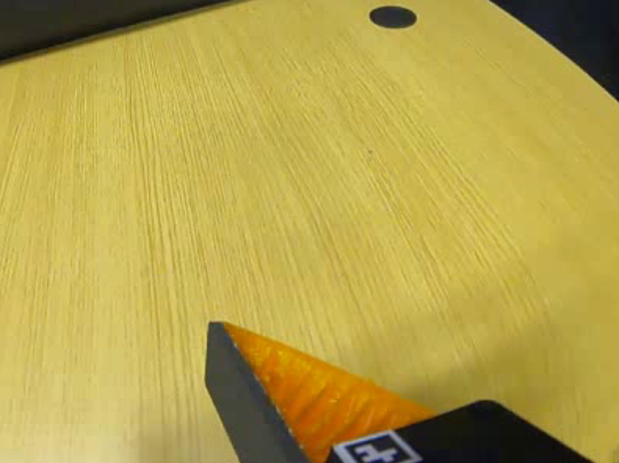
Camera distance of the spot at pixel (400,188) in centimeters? 38.9
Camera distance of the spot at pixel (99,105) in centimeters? 46.2
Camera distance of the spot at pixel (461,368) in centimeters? 29.6
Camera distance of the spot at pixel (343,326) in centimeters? 31.8
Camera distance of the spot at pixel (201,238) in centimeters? 36.1
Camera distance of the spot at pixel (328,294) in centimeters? 33.3
